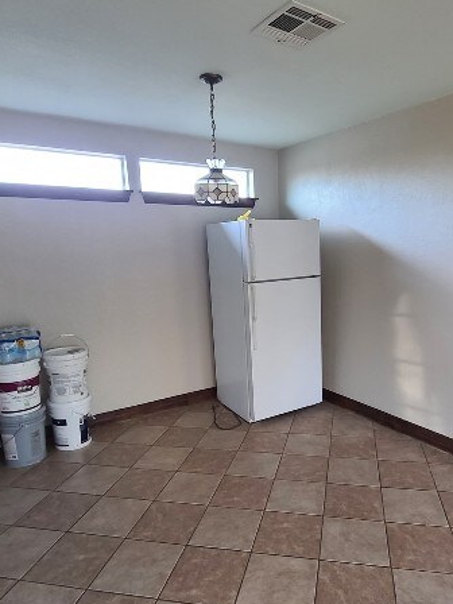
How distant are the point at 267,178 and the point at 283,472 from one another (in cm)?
291

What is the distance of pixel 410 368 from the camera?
2921 millimetres

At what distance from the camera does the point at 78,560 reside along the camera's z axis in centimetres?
204

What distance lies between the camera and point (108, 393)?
12.0 feet

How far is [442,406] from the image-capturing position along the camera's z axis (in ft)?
8.80

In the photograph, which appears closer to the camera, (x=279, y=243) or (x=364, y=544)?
(x=364, y=544)

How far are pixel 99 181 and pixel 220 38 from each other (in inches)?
75.4

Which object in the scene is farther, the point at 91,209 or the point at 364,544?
the point at 91,209

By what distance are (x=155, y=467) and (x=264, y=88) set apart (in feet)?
8.56

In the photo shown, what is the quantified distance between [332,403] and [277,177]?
2.41 meters

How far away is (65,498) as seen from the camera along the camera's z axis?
2600 mm

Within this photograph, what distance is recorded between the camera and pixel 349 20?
175cm

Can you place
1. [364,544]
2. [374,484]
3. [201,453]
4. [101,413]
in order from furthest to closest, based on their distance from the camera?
[101,413] > [201,453] > [374,484] > [364,544]

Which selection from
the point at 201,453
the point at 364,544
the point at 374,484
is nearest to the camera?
the point at 364,544

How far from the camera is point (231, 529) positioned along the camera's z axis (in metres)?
2.13

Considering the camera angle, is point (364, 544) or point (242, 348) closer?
point (364, 544)

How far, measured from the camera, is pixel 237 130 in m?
3.54

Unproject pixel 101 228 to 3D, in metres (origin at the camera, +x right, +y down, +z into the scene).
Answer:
(-0.98, -0.59, 3.55)

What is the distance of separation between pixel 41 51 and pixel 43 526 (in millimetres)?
2491

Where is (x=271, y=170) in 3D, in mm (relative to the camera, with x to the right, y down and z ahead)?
(510, -1357, 4258)

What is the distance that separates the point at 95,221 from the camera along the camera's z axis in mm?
3520

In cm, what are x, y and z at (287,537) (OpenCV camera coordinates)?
(33, 123, 202)

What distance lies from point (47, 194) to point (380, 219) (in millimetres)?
2575
